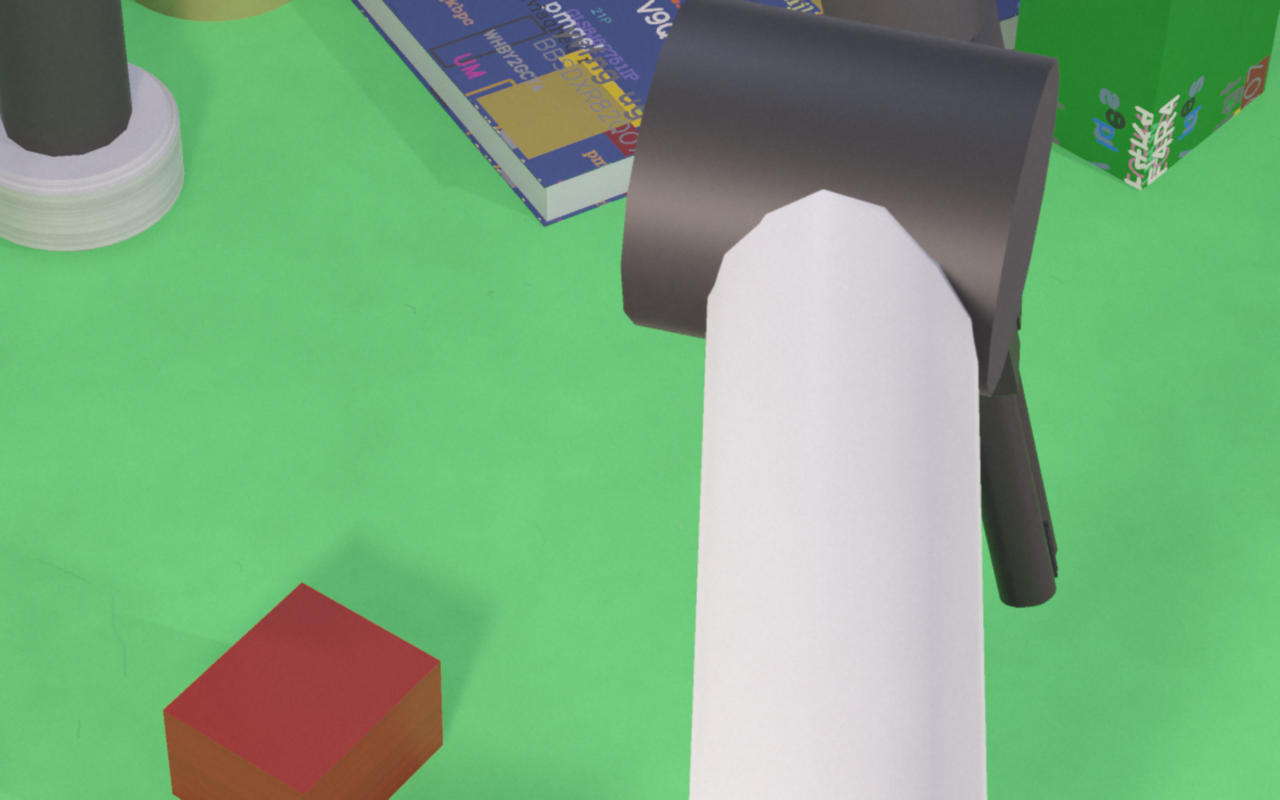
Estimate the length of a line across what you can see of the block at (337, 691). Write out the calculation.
Physical span ~ 8.1 cm
Opposite edges: (184, 691), (441, 691)
Apparent span = 441 - 184 = 257 px
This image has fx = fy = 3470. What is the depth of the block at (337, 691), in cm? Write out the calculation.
Depth = focal length * physical span / apparent span = 3470 * 8.1 / 257 = 109.4 cm
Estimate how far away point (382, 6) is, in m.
1.38
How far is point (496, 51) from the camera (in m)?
1.35
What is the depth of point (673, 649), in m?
1.15
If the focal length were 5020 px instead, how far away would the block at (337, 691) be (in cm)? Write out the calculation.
Depth = focal length * physical span / apparent span = 5020 * 8.1 / 257 = 158.2 cm
